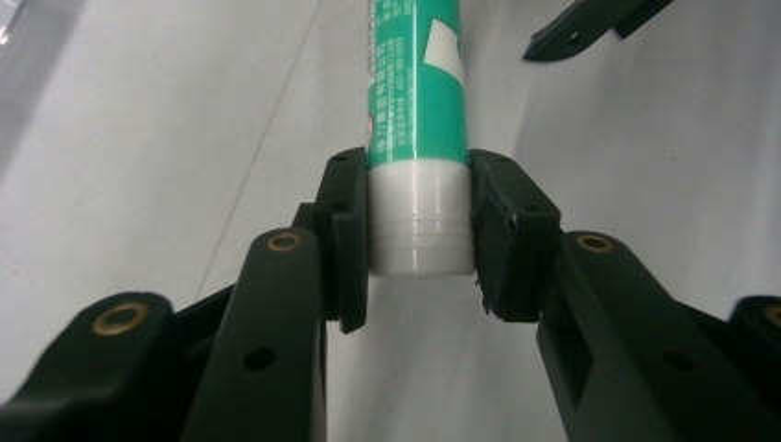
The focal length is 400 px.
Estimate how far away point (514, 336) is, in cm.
13.7
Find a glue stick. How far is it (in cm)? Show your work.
Position in the image: (419, 155)
Opposite edges: (369, 138), (465, 138)
Size in the image = 465 − 369 = 96 px
Real size ≈ 2.1 cm
Distance = focal length × real size ÷ size in the image = 400 × 2.1 ÷ 96 = 8.8 cm
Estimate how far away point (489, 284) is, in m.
0.08
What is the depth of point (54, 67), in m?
0.16
